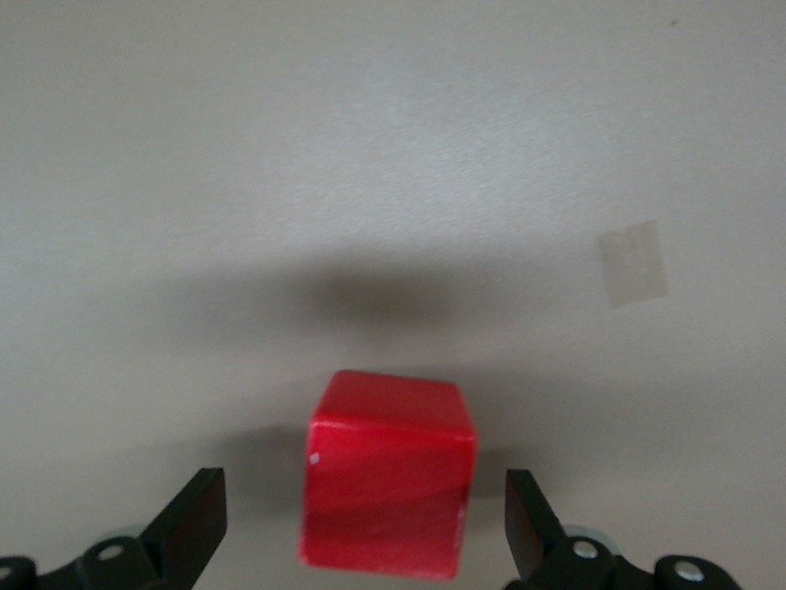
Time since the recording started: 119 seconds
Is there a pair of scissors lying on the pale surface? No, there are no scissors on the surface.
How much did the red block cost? The photo can't tell.
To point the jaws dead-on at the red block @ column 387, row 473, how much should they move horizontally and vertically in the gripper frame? Move 0.3 inches right and 0.5 inches up.
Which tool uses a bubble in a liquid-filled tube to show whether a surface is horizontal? A spirit level uses a bubble to show whether a surface is horizontal.
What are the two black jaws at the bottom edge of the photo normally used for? They are normally used for gripping and holding objects.
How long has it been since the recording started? It has been 119 seconds since the recording started.
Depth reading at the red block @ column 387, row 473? Its depth is about 5.6 inches.
